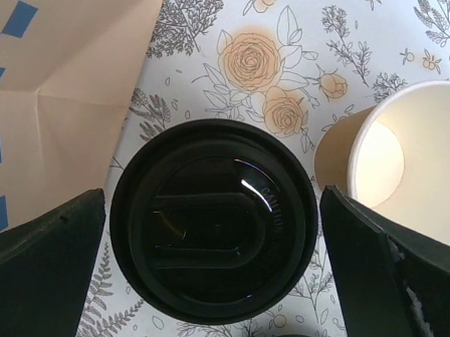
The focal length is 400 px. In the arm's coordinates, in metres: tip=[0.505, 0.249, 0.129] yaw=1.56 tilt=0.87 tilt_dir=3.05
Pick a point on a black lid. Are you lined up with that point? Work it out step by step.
Black lid: pixel (214, 219)
Spot straight below the gripper: (212, 197)
Error right in the picture ≈ 0.001 m
Error up in the picture ≈ -0.009 m
Picture right, in the arm's axes = (cos(yaw), sin(yaw)) = (cos(1.56), sin(1.56)) = (0.011, 1.000)
Picture up, in the arm's axes = (-sin(yaw), cos(yaw)) = (-1.000, 0.011)
Move = error right × picture right + error up × picture up = 0.001 × (0.011, 1.000) + (-0.009) × (-1.000, 0.011) = (0.009, 0.001) m
Goal = tip + move = (0.505, 0.249) + (0.009, 0.001) = (0.514, 0.250) m
Distance to move = √(0.009² + 0.001²) = 0.009 m
Lined up (within 0.02 m)? 0.009 < 0.02, so yes
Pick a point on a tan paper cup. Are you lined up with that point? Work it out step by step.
Tan paper cup: pixel (435, 157)
Spot straight below the gripper: (212, 197)
Error right in the picture ≈ 0.133 m
Error up in the picture ≈ 0.013 m
Picture right, in the arm's axes = (cos(yaw), sin(yaw)) = (cos(1.56), sin(1.56)) = (0.011, 1.000)
Picture up, in the arm's axes = (-sin(yaw), cos(yaw)) = (-1.000, 0.011)
Move = error right × picture right + error up × picture up = 0.133 × (0.011, 1.000) + 0.013 × (-1.000, 0.011) = (-0.012, 0.133) m
Goal = tip + move = (0.505, 0.249) + (-0.012, 0.133) = (0.493, 0.382) m
Distance to move = √((-0.012)² + 0.133²) = 0.134 m
Lined up (within 0.02 m)? 0.134 ≥ 0.02, so no
